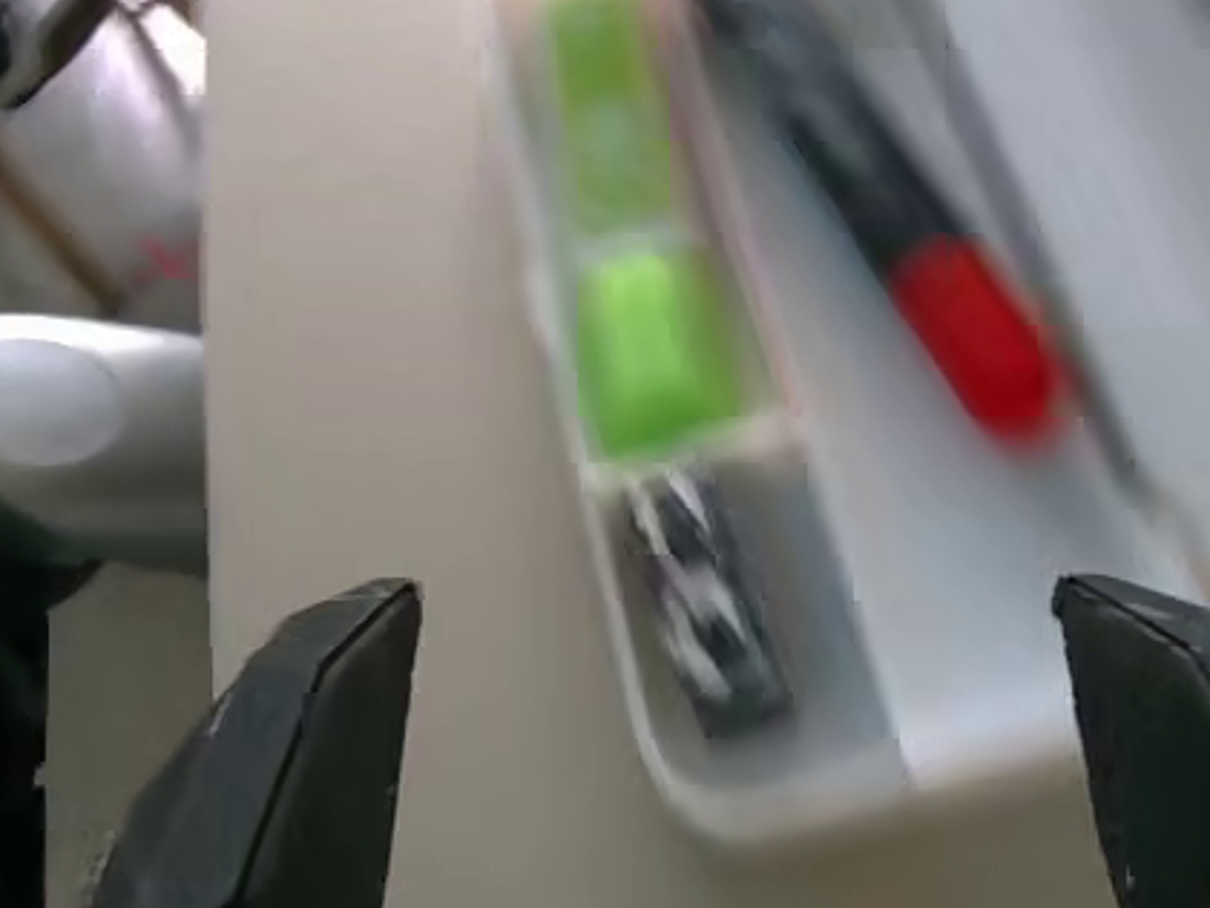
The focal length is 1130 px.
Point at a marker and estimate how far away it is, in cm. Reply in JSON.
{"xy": [947, 294], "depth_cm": 17.2}
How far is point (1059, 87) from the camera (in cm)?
19.4
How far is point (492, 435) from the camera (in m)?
0.203
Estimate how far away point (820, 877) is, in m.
0.160
